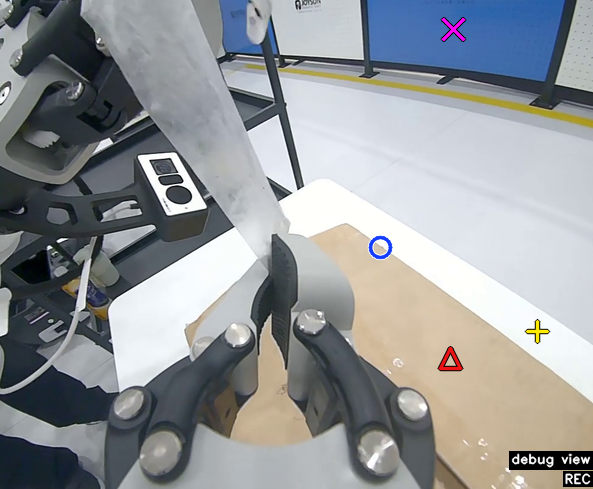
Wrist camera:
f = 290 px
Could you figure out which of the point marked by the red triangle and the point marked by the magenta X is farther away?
point marked by the magenta X
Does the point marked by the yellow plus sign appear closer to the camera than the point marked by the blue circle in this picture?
No.
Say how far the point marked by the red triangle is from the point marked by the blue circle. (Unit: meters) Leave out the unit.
0.137
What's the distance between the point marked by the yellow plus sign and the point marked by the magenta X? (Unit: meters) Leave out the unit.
2.487
